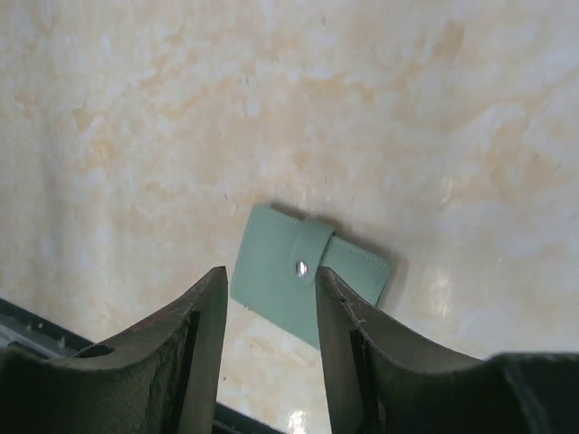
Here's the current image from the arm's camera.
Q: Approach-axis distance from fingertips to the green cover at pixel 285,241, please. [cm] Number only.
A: 8
